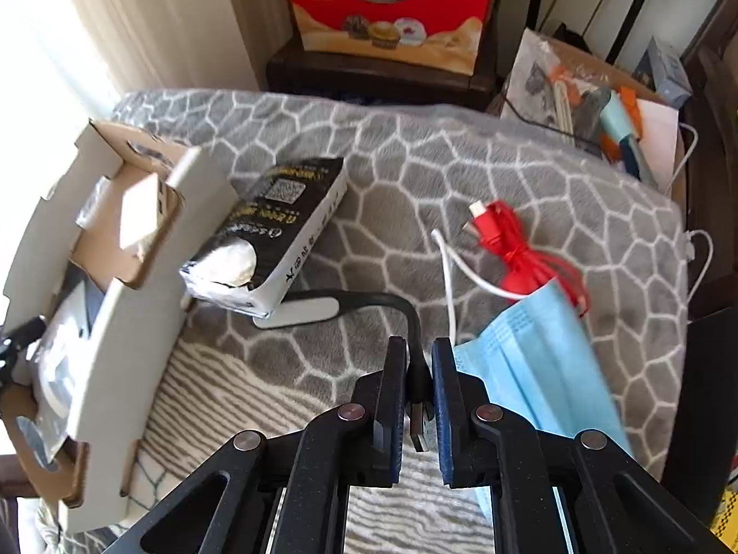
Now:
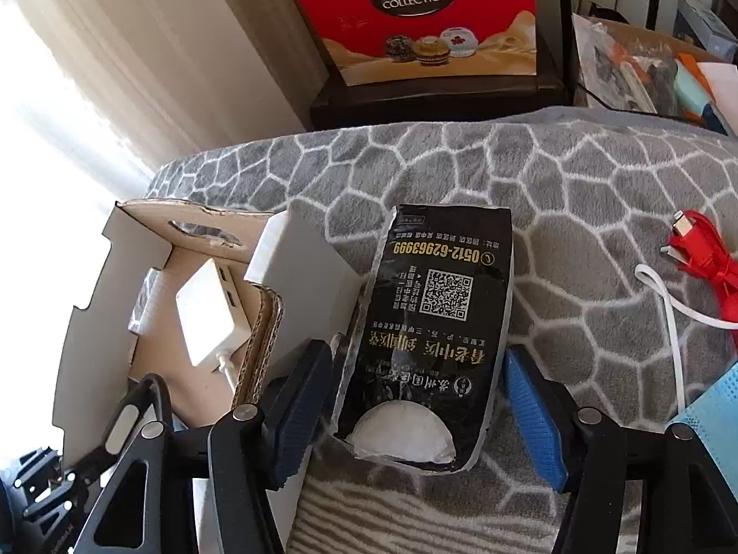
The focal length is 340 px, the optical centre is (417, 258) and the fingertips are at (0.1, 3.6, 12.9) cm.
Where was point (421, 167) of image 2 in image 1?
[309, 134]
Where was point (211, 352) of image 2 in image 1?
[135, 242]
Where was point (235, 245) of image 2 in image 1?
[168, 167]
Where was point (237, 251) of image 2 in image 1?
[169, 171]
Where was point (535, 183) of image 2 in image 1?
[383, 159]
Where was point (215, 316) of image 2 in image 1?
[143, 217]
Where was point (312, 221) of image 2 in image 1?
[226, 159]
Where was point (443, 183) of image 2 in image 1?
[318, 148]
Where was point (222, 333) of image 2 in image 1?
[146, 229]
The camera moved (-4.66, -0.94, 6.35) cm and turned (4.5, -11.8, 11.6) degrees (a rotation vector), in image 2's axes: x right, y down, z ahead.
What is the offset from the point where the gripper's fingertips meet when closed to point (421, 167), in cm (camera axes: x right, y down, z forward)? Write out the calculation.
Same point in image 1: (309, 134)
Lens distortion: too large to triangulate
Depth ≈ 17.8 cm
Right of the camera = (x − centre x) × depth / focal length = (421 − 417) × 17.8 / 340 = 0.2 cm
Down from the camera = (y − centre y) × depth / focal length = (167 − 258) × 17.8 / 340 = -4.8 cm
From the fingertips = (right, down, depth) − fingertips = (0.2, -4.8, 17.8) − (0.1, 3.6, 12.9) = (0.1, -8.4, 4.9) cm
If I closed now, would that point be between the fingertips? no
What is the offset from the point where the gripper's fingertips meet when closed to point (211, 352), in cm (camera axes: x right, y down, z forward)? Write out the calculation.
Same point in image 1: (135, 242)
Lens distortion: too large to triangulate
Depth ≈ 14.4 cm
Right of the camera ≈ -10.4 cm
Down from the camera ≈ 4.7 cm
From the fingertips = (right, down, depth) − fingertips = (-10.4, 4.7, 14.4) − (0.1, 3.6, 12.9) = (-10.5, 1.1, 1.5) cm
If I closed now, would that point be between the fingertips? no
